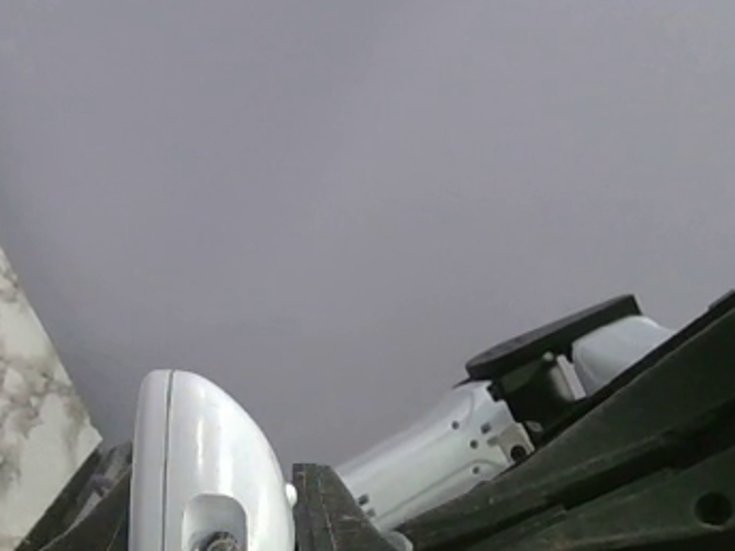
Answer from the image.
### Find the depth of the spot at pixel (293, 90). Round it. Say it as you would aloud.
thirty-one inches

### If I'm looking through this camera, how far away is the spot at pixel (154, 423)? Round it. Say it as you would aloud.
four inches

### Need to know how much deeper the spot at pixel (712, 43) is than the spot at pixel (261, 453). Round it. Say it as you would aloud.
twenty-eight inches

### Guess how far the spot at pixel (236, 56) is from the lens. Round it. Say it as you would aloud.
thirty inches

